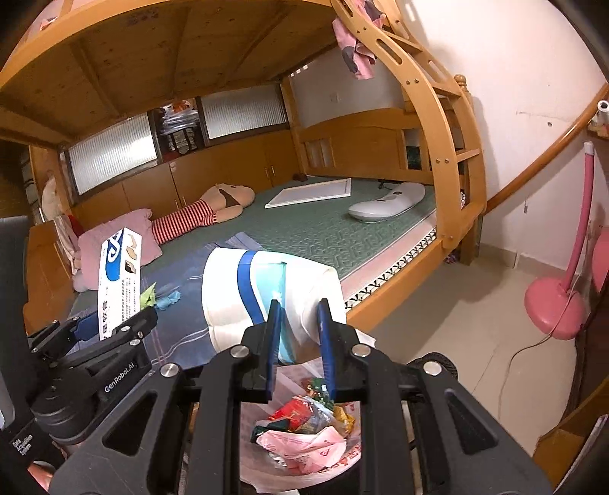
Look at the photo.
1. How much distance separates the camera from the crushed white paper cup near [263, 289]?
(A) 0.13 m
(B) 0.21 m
(A)
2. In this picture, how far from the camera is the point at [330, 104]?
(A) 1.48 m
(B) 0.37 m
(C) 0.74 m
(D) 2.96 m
(A)
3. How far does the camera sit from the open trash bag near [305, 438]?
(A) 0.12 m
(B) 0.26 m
(B)
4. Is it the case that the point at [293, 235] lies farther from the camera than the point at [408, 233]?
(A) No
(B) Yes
(B)
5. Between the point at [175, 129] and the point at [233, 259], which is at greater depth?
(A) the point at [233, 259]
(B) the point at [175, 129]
(B)
